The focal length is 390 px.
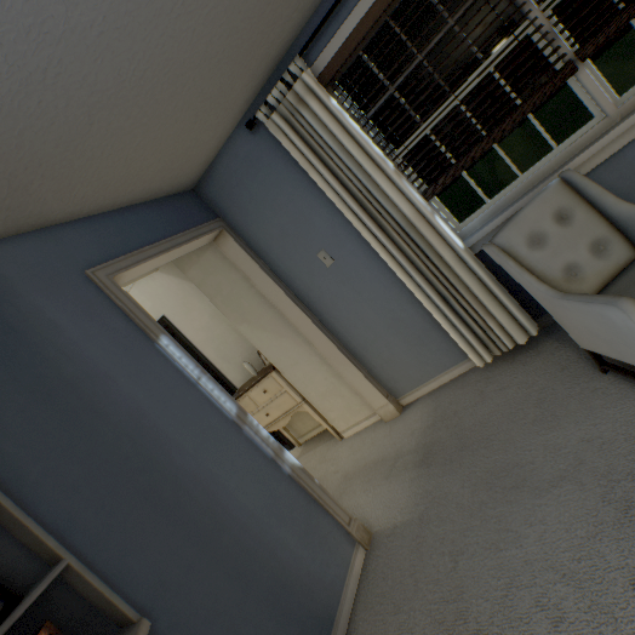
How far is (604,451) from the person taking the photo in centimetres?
161

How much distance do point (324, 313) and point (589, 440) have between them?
77.9 inches

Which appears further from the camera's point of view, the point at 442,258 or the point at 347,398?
the point at 347,398

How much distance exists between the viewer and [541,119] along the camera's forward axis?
12.3 m

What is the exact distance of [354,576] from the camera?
7.02 ft

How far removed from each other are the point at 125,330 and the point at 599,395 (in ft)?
7.81

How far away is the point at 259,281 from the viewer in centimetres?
315

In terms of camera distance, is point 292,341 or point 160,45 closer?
point 160,45

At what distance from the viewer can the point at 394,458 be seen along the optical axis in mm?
2807

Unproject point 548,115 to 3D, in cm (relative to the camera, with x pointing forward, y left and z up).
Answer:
(1171, -724, 634)

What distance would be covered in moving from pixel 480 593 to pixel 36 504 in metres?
1.71

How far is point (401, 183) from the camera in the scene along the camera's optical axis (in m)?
2.36

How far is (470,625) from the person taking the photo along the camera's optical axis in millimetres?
1498

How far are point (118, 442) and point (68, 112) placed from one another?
4.52ft

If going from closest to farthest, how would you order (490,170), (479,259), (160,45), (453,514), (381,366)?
(160,45), (453,514), (479,259), (381,366), (490,170)

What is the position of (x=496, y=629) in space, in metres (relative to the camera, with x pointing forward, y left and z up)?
(1.42, -0.65, -1.12)

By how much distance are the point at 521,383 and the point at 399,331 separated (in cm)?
96

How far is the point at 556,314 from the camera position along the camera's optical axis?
182 centimetres

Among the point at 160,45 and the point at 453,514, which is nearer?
the point at 160,45

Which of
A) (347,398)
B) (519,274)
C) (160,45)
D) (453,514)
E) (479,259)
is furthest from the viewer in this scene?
(347,398)

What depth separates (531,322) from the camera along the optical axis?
2480 millimetres

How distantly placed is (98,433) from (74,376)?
0.92ft

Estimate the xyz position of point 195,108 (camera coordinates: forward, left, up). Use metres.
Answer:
(2.18, 0.69, 1.19)
